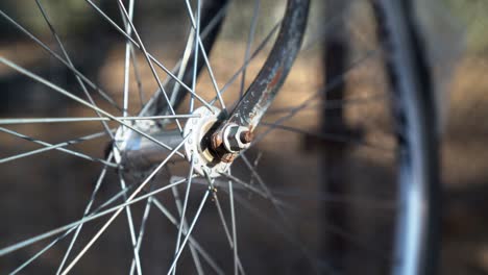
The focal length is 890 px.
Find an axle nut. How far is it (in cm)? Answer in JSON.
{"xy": [237, 138], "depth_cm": 47.2}
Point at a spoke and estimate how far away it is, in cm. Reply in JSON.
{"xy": [249, 59], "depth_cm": 55.6}
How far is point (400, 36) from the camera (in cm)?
66.3
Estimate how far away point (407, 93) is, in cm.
68.6
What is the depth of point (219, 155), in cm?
48.2
